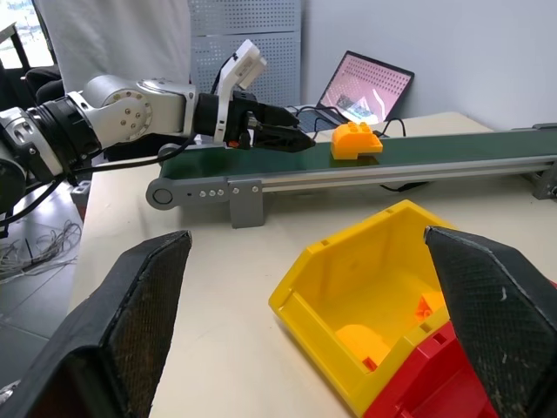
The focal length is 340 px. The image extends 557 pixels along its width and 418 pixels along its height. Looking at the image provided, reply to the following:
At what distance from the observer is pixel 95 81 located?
13.36 inches

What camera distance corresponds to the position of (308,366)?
290 millimetres

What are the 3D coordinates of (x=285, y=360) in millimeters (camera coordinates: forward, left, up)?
(295, -9, -130)

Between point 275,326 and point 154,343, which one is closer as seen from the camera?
point 154,343

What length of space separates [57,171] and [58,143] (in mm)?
27

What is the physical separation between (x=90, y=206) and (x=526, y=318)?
52.2 centimetres

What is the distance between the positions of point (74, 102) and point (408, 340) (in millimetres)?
356

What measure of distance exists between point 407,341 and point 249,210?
256 millimetres

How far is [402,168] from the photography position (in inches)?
17.25

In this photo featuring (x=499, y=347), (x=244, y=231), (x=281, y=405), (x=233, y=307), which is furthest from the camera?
(x=244, y=231)

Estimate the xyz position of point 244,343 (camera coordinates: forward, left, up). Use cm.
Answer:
(30.8, 2.6, -12.1)

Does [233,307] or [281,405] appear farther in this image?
[233,307]

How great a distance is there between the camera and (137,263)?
2.92 inches

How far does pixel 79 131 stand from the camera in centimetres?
32.6

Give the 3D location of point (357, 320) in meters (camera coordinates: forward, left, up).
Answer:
(0.322, -0.078, -0.105)

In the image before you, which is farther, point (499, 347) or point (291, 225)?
point (291, 225)

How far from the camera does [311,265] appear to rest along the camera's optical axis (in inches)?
11.68

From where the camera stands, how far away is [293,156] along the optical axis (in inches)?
18.10

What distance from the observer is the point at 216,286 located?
0.364 metres

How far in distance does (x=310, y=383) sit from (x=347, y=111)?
3.837 feet

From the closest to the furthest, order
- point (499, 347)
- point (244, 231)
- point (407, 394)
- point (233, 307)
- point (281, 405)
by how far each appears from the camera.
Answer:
point (499, 347), point (407, 394), point (281, 405), point (233, 307), point (244, 231)

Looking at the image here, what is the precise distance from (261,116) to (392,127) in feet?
1.382

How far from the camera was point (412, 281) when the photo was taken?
1.178 ft
